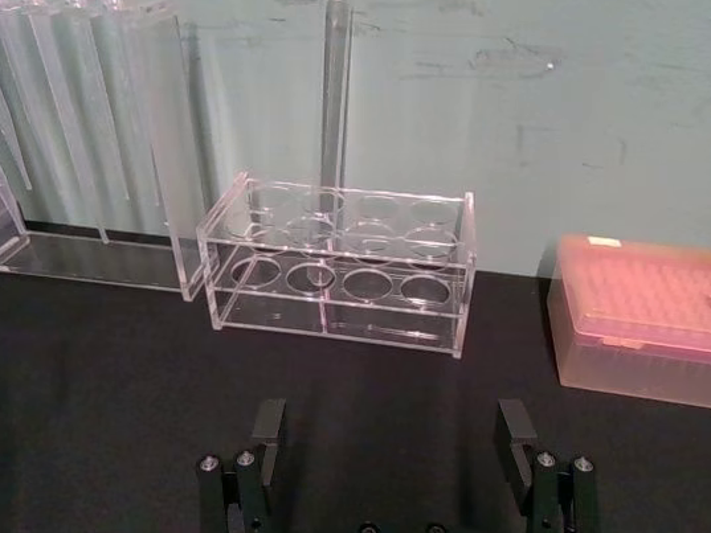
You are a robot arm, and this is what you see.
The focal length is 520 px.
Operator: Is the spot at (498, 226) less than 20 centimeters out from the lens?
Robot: No
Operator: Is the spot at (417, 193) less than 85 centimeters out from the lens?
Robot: Yes
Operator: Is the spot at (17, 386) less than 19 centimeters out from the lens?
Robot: No
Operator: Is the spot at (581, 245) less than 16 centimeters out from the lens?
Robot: No
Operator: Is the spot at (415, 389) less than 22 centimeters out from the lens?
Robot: No
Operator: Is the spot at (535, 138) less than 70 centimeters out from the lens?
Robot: Yes
